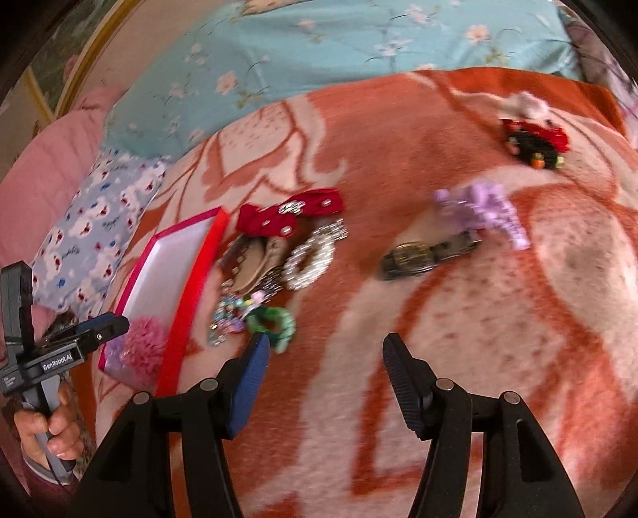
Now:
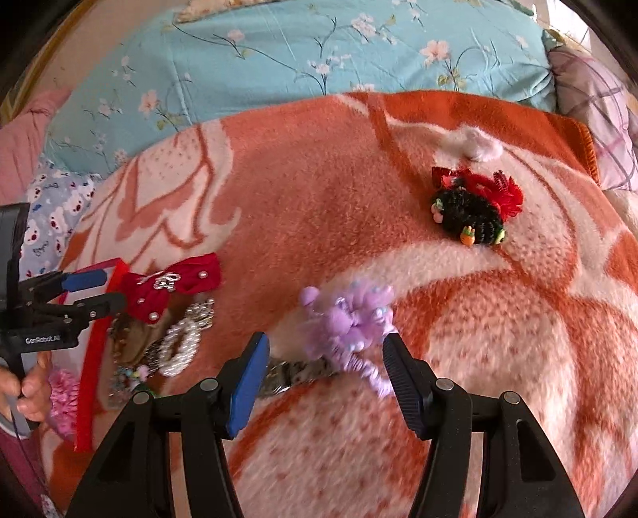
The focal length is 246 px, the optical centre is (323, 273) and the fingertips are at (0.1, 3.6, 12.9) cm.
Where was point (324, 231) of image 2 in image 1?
[432, 163]
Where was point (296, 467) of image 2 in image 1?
[462, 324]
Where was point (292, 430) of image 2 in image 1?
[450, 295]
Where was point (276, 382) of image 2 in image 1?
[425, 260]
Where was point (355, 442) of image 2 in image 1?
[505, 294]
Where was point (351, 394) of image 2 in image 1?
[490, 260]
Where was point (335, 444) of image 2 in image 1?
[490, 298]
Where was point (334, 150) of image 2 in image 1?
[419, 112]
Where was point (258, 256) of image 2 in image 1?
[377, 186]
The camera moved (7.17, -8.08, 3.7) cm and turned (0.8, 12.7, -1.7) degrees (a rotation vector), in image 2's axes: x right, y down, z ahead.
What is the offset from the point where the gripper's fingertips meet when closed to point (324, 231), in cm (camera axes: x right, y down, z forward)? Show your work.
Match in image 1: (432, 163)
Lens distortion: too large to triangulate
Estimated depth ≈ 23.0 cm
Right of the camera = (x - centre x) × depth / focal length = (324 - 323) × 23.0 / 246 = 0.1 cm
Down from the camera = (y - centre y) × depth / focal length = (231 - 273) × 23.0 / 246 = -3.9 cm
Offset = (right, down, depth) - fingertips = (0.1, -3.9, 23.0) - (0.1, 3.6, 12.9) = (0.0, -7.5, 10.1) cm
Would closing now pinch that exact spot? no
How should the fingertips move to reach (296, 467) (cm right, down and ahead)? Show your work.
Match in image 1: (462, 324)
Lens distortion: too large to triangulate
Estimated depth ≈ 11.4 cm
Right of the camera ≈ -1.6 cm
Down from the camera ≈ 11.8 cm
Offset = (right, down, depth) - fingertips = (-1.6, 11.8, 11.4) - (0.1, 3.6, 12.9) = (-1.7, 8.2, -1.5) cm
Would closing now pinch that exact spot? no
